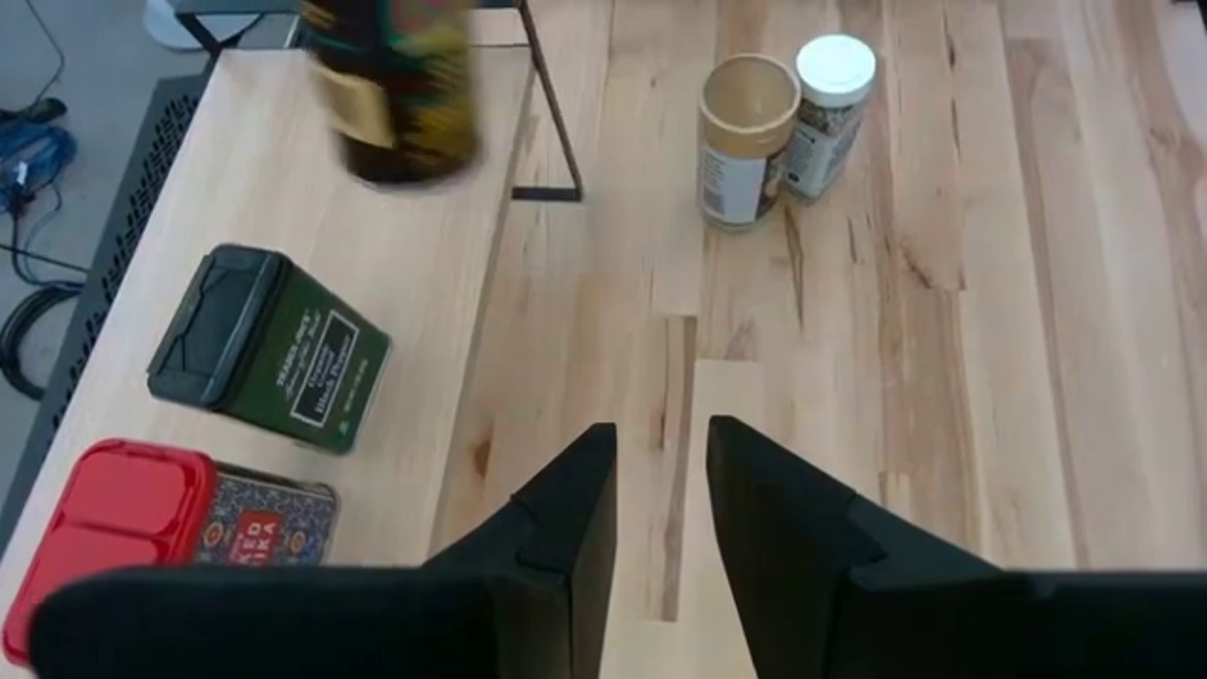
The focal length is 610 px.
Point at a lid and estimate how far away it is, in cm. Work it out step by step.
Location: (195, 366)
Opposite edges: (179, 401), (255, 249)
Apparent size = sqrt((255 - 179)^2 + (401 - 249)^2) = 170 px
Physical size: about 5.5 cm
Depth = focal length * physical size / apparent size = 610 * 5.5 / 170 = 19.7 cm
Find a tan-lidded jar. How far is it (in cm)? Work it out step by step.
Location: (751, 87)
Opposite edges: (721, 226), (760, 55)
Apparent size = sqrt((760 - 721)^2 + (226 - 55)^2) = 175 px
Physical size: about 11.3 cm
Depth = focal length * physical size / apparent size = 610 * 11.3 / 175 = 39.4 cm
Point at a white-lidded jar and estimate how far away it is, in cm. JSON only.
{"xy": [836, 59], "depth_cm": 35.7}
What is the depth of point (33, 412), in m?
1.282
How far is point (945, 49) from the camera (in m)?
0.481
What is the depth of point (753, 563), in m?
0.082
